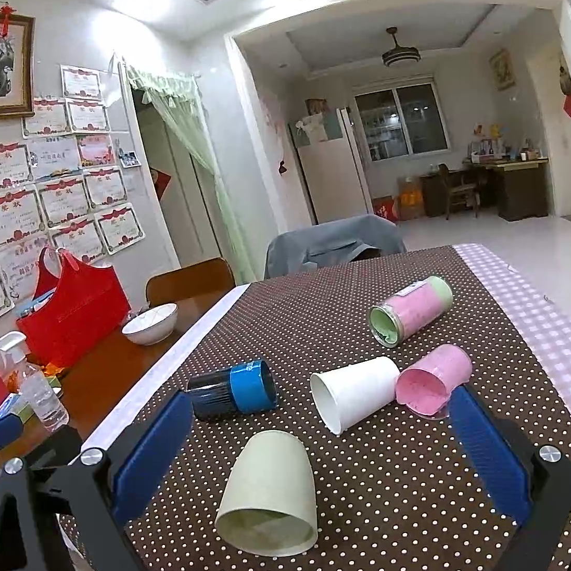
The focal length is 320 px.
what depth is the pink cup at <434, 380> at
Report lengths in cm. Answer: ~32.1 centimetres
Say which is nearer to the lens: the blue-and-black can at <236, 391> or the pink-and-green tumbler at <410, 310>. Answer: the blue-and-black can
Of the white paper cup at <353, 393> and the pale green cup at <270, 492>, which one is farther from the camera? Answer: the white paper cup
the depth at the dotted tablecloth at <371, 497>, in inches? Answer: ~9.6 inches
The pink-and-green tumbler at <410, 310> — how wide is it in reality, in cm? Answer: ~6.4 centimetres
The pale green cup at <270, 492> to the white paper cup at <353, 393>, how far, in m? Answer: ~0.146 metres
